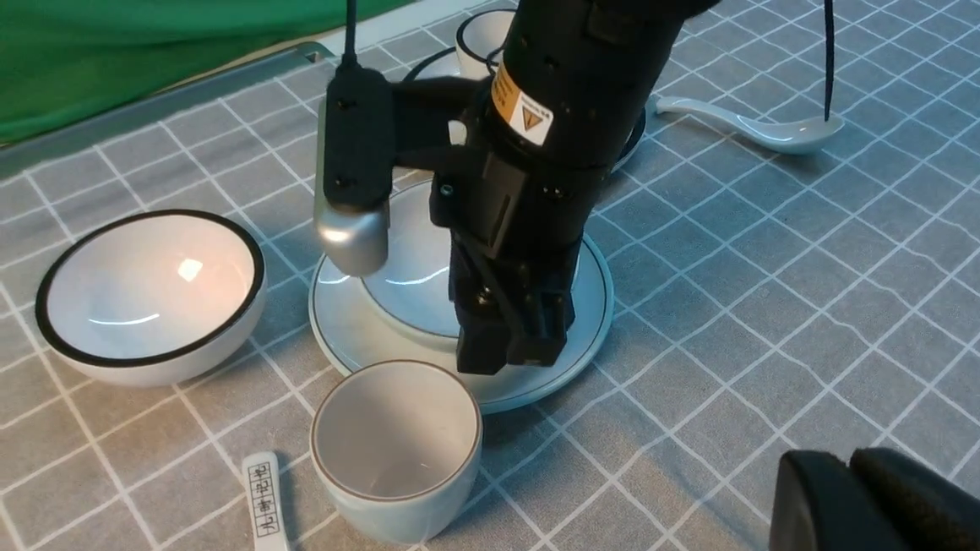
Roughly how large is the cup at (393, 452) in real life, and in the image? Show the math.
Physical size ~ 8.0 cm
Endpoints: (386, 542), (402, 360)
Apparent size = sqrt((402 - 386)**2 + (542 - 360)**2) = 183 px
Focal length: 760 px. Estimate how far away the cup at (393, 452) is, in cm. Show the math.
Depth = focal length * physical size / apparent size = 760 * 8.0 / 183 = 33.2 cm
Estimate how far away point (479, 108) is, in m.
0.298
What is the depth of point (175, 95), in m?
0.591
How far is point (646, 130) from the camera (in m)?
0.604
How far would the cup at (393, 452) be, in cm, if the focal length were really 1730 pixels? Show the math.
Depth = focal length * physical size / apparent size = 1730 * 8.0 / 183 = 75.6 cm
